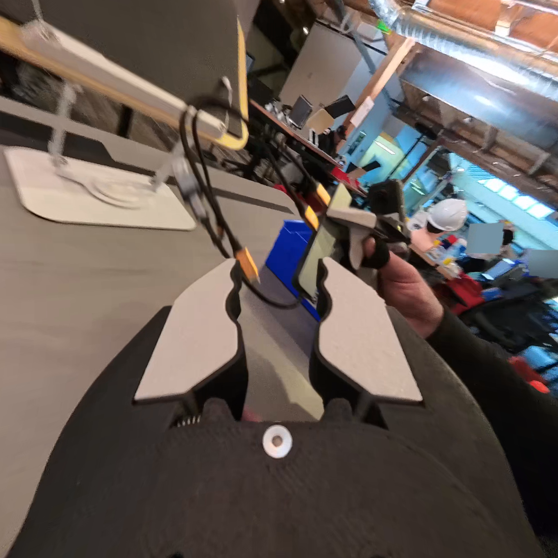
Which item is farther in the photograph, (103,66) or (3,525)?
(103,66)

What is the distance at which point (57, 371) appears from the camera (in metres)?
0.190

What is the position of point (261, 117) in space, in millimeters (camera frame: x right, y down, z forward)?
(-190, -1770, 2571)

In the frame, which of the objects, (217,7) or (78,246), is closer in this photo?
(78,246)

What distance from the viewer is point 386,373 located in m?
0.067

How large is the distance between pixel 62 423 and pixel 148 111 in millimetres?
341

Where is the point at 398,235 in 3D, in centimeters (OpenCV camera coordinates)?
(13.6, -4.9, 26.7)

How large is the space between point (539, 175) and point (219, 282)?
762.0 centimetres

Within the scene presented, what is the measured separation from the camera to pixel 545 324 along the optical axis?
8.233 ft

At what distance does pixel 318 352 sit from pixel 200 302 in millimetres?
50

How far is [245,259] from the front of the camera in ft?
0.488

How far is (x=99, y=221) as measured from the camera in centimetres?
32.4

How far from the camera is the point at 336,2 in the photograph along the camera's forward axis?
164.64 inches

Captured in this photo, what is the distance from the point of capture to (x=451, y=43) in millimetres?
2997

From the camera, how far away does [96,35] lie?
0.247 metres

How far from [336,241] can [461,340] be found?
0.219 meters

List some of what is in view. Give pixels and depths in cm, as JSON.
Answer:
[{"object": "blue bin", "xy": [286, 250], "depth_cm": 44.9}, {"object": "orange plug", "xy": [247, 265], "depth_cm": 14.9}, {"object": "hub", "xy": [320, 244], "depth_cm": 22.3}, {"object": "grey table", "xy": [90, 286], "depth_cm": 25.6}]

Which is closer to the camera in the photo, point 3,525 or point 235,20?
point 3,525
